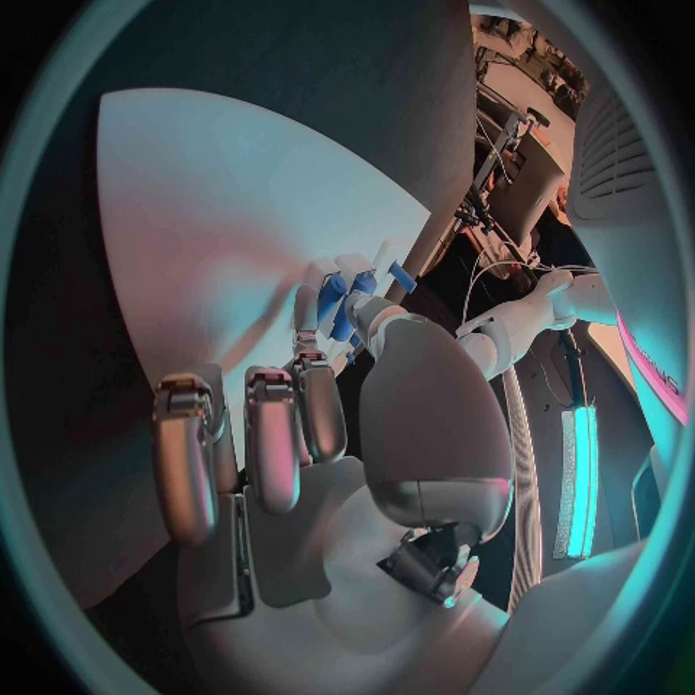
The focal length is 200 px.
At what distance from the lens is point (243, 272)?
0.086 metres

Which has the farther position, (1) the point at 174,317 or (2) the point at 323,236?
(2) the point at 323,236

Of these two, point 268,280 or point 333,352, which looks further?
point 333,352

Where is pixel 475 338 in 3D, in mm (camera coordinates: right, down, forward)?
(266, -15, 338)

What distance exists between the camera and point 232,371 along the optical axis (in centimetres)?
12.4

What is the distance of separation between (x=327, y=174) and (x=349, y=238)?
6.0 cm

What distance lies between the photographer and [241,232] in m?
0.071

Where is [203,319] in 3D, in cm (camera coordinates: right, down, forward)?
(-6.7, -1.1, 8.0)

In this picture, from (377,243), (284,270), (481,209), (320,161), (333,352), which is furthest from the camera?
(481,209)

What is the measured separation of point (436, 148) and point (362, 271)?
16.0cm

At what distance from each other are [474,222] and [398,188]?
715mm

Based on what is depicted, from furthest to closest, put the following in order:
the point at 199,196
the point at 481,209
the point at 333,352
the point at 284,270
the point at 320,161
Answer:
the point at 481,209 → the point at 333,352 → the point at 284,270 → the point at 320,161 → the point at 199,196

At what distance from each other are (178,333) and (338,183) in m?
0.105

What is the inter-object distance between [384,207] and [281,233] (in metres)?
0.109

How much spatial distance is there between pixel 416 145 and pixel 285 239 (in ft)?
0.469

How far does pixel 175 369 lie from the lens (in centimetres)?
7.9

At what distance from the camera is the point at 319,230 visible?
0.112m

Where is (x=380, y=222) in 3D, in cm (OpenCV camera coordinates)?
(3.5, -9.4, 16.7)

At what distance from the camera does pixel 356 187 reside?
0.112 meters

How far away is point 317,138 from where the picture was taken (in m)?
0.068

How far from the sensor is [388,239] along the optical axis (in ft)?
0.680

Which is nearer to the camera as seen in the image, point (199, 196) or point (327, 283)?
point (199, 196)

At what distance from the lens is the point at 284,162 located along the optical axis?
2.60 inches
